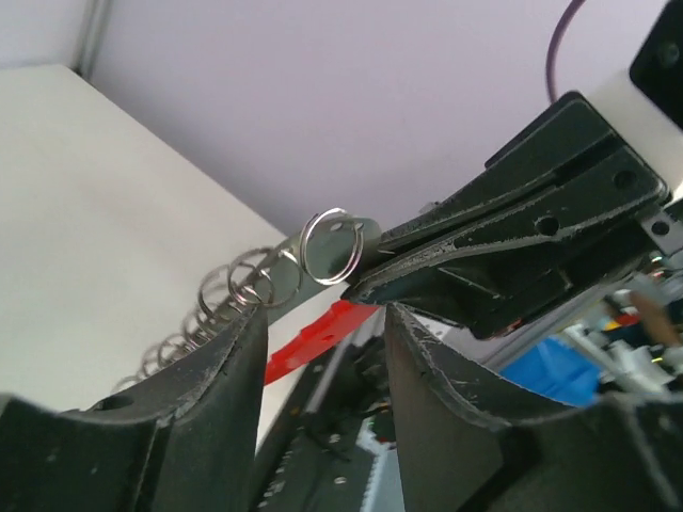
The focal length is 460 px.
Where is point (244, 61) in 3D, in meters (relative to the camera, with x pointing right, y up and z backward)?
(-0.175, 0.351, -0.822)

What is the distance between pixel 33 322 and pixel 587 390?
3.441 feet

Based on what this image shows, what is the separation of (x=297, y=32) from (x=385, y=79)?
0.563 ft

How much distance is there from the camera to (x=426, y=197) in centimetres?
83.7

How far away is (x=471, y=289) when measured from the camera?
0.204m

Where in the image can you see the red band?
(318,334)

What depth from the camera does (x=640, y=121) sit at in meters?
0.188

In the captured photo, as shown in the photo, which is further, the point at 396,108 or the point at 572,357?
the point at 572,357

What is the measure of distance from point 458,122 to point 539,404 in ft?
2.471

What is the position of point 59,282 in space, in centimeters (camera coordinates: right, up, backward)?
(-34.8, -3.2, -55.3)

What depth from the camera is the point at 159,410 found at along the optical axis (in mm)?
67

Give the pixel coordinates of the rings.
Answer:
[242,278]

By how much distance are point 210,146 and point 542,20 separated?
0.619 metres

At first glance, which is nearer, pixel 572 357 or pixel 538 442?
pixel 538 442

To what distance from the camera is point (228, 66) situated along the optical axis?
835mm

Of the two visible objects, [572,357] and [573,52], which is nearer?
[573,52]

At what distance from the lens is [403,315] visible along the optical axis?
0.428ft

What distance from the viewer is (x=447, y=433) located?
6.5 cm

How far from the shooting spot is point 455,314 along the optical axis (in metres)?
0.213
